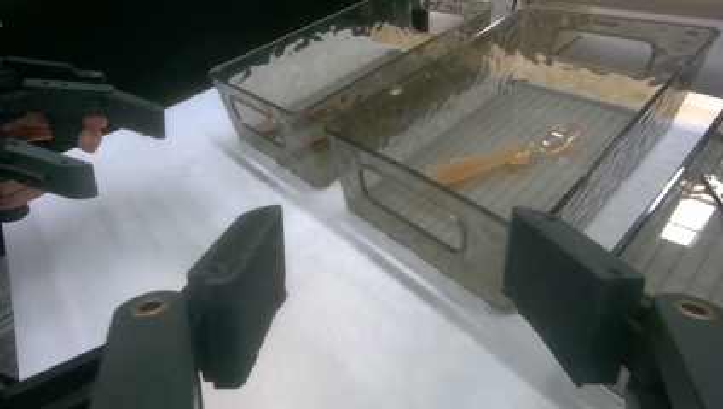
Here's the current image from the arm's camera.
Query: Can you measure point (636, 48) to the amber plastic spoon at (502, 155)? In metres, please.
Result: My estimate is 0.153 m.
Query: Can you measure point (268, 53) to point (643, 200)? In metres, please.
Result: My estimate is 0.361 m.
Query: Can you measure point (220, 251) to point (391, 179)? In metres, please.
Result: My estimate is 0.161 m.
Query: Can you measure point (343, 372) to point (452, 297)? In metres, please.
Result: My estimate is 0.080 m.
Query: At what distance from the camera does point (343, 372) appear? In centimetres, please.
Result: Depth: 20.7 cm.
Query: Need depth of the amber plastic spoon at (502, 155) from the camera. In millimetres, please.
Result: I'd estimate 301 mm.
